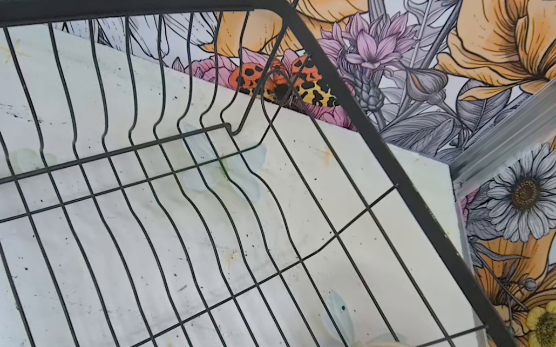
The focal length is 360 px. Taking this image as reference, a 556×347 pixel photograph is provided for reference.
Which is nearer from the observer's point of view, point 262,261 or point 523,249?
point 262,261

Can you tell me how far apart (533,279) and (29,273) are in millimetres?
556

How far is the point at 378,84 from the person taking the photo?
1.630ft

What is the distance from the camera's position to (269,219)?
0.400 meters

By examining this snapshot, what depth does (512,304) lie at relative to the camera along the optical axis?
1.539ft

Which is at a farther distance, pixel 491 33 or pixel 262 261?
pixel 491 33

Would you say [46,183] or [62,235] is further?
[46,183]

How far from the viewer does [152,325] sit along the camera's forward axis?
297 mm

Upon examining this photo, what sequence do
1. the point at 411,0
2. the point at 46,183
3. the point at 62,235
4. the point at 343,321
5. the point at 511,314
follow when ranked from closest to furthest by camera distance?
1. the point at 62,235
2. the point at 46,183
3. the point at 343,321
4. the point at 411,0
5. the point at 511,314

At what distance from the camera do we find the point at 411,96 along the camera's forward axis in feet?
1.677

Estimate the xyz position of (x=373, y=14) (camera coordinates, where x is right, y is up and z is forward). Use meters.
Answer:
(0.101, 0.155, 0.427)

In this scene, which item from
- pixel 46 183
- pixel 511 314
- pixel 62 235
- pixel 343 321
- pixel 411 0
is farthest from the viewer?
pixel 511 314

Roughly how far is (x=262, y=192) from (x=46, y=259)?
0.728 ft

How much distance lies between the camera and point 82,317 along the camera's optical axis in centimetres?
28.4

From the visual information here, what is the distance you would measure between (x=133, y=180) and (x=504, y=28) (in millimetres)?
425

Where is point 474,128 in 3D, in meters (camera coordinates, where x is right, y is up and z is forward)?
(0.281, 0.054, 0.549)

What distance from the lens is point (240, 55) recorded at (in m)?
0.455

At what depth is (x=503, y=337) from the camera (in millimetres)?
242

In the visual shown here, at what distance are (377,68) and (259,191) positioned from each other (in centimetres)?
21.0

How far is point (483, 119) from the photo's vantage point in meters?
0.537

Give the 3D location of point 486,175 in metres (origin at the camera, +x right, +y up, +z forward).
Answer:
(0.312, -0.008, 0.567)

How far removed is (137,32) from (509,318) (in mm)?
577

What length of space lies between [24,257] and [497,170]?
0.599 m
